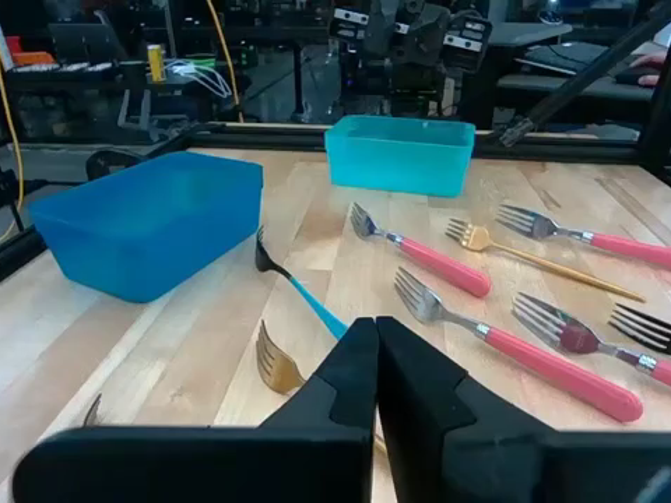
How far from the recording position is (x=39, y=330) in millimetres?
336

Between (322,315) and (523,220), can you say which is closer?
(322,315)

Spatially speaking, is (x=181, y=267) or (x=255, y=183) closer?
(x=181, y=267)

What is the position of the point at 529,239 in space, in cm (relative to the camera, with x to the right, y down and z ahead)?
(20.1, -1.2, 47.3)

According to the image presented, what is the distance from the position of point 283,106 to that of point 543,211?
12.581 feet

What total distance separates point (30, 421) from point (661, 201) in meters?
0.679

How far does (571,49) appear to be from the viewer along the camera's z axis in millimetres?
1135

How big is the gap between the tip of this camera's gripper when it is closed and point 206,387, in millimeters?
211

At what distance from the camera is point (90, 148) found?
3589mm

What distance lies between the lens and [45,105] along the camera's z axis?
349.5 cm

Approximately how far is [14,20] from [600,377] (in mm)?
3640

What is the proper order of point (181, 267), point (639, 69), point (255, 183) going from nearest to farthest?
point (181, 267) → point (255, 183) → point (639, 69)

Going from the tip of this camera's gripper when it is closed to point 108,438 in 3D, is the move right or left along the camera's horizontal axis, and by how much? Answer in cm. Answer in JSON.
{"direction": "left", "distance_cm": 2.6}

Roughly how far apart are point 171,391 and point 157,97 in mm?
2218

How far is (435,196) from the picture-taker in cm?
57.3

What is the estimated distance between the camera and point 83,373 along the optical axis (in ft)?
0.978

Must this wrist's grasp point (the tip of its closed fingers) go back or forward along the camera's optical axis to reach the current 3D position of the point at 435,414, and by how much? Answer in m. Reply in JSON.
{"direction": "back", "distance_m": 0.048}

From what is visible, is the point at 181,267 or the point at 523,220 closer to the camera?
the point at 181,267

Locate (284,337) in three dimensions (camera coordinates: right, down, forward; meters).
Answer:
(-0.038, 0.063, 0.333)

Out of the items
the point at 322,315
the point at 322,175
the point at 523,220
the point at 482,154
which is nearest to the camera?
the point at 322,315

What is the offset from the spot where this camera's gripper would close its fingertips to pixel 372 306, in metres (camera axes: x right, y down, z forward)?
(0.021, 0.025, 0.259)

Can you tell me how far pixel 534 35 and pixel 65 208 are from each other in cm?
112.1

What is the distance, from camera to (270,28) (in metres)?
3.675

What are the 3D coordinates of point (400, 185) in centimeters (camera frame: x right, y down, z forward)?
(8.2, -8.4, 57.8)

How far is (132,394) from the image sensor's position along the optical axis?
11.11 inches

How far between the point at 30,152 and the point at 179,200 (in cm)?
398.6

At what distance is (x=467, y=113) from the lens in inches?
39.55
